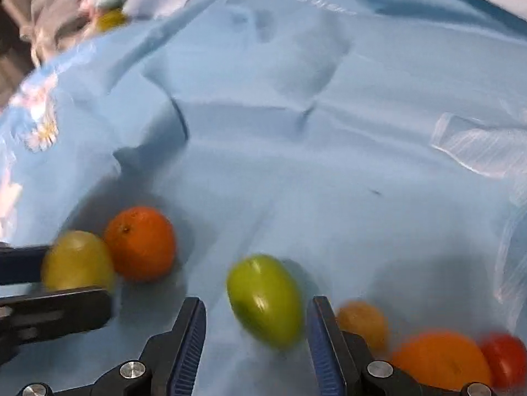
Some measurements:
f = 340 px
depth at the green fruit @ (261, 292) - 14.4 cm
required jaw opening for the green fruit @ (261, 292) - 3.0 cm
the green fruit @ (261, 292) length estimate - 4.4 cm
